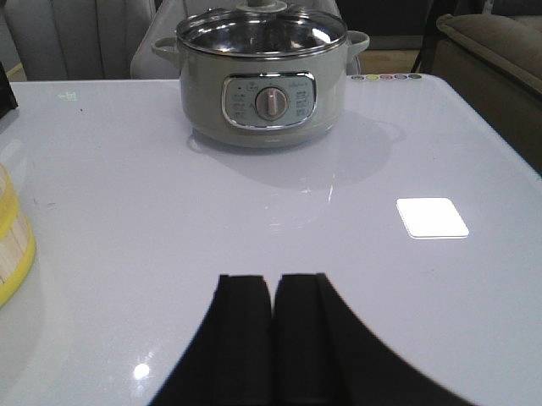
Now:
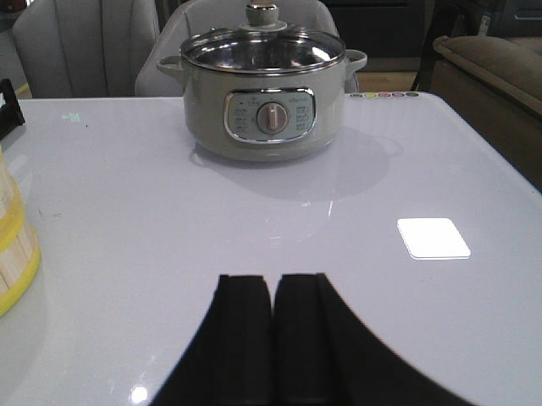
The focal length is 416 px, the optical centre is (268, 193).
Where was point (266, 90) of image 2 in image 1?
[265, 74]
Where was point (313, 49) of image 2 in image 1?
[314, 30]
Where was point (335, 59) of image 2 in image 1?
[337, 42]
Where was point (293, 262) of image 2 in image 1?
[293, 251]
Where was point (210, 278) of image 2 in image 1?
[210, 270]
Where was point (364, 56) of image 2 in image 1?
[366, 38]
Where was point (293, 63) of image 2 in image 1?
[293, 43]
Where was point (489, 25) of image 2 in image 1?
[493, 3]
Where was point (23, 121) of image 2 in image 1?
[16, 105]
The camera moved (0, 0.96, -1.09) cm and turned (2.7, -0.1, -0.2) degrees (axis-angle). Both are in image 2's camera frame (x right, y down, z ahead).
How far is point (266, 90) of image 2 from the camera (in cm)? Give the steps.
In image 1: (265, 74)
Lens distortion: small
With the camera's turn undone = (265, 74) rotated by (-2.7, 0.1, 0.2) degrees = (266, 95)
Parallax in y = 95 - 90 = 5 px, too small to triangulate
Depth by eye ≈ 52.3 cm
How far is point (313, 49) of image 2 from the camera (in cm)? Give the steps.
In image 1: (314, 30)
Lens distortion: small
With the camera's turn undone = (314, 30) rotated by (-2.7, 0.1, 0.2) degrees = (314, 52)
Parallax in y = 52 - 49 = 3 px, too small to triangulate
Depth by eye ≈ 60.0 cm
